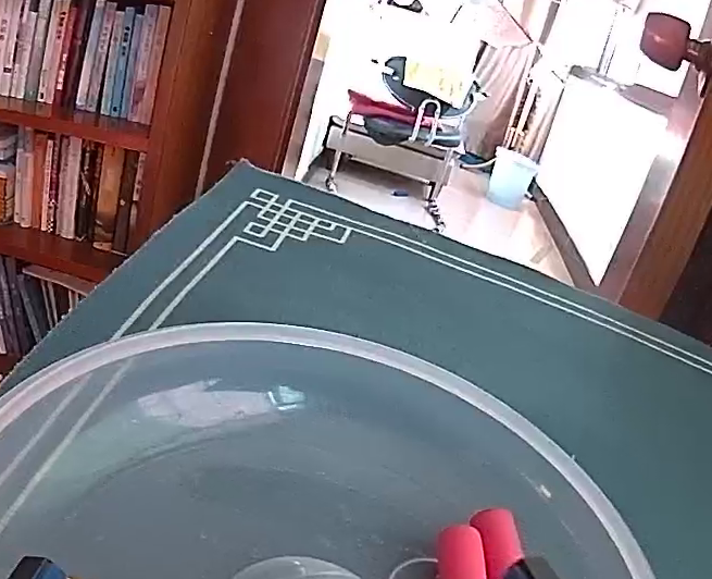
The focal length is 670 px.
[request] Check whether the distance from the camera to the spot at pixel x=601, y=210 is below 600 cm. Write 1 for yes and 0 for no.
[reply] 1
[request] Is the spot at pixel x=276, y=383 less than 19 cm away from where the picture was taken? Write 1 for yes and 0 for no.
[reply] 0
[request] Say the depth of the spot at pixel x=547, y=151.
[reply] about 408 cm
